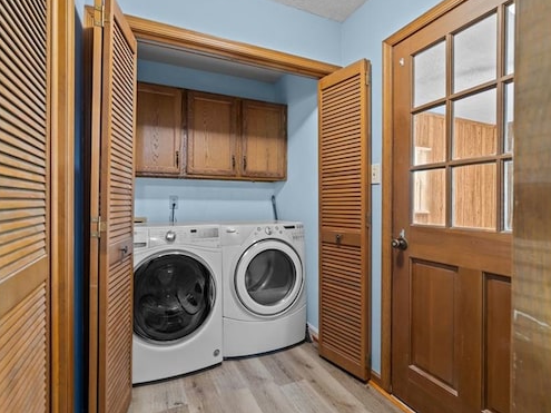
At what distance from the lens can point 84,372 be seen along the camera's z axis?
135 cm

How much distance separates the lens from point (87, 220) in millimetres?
1389

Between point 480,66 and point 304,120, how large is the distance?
4.71 feet

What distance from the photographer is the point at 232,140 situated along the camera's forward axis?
272cm

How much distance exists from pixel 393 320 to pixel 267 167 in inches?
65.1

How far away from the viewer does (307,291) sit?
8.25 feet

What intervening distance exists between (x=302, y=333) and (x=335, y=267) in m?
0.68

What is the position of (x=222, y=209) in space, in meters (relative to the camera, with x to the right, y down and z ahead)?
(-0.52, 0.03, 2.87)

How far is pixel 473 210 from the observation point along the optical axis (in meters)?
1.37

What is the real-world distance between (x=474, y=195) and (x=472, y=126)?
0.31 metres

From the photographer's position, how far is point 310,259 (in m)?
2.50

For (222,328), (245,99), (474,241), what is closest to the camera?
(474,241)

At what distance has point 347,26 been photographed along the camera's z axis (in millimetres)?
2079

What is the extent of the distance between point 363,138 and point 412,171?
362mm

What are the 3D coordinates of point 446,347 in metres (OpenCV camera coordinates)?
(0.79, 0.66, 1.47)

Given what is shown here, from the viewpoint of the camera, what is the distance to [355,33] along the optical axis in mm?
2017

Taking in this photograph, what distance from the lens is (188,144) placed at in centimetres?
254

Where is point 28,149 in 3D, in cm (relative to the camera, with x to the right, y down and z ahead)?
(-72, -17, 84)

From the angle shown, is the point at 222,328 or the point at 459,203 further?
the point at 222,328

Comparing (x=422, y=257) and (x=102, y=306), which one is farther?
(x=422, y=257)

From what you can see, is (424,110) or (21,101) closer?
(21,101)

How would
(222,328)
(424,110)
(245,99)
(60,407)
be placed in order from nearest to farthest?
(60,407)
(424,110)
(222,328)
(245,99)

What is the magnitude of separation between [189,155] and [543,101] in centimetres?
240
